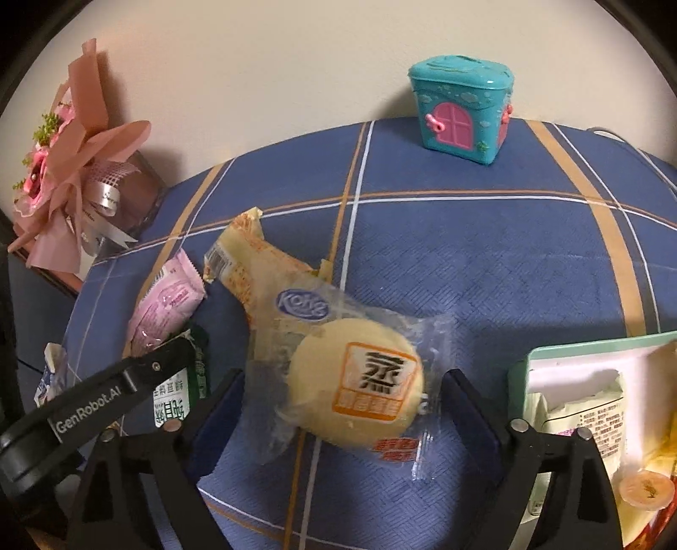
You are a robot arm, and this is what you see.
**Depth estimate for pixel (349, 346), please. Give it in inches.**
Somewhere near 3.7 inches.

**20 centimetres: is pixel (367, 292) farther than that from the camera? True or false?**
false

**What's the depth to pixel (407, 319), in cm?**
13.2 centimetres, roughly.

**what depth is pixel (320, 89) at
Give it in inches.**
Roughly 9.0 inches.

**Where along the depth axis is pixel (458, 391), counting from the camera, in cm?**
That's 9.0 centimetres.

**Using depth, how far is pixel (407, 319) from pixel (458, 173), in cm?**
That's roughly 13.4 centimetres.

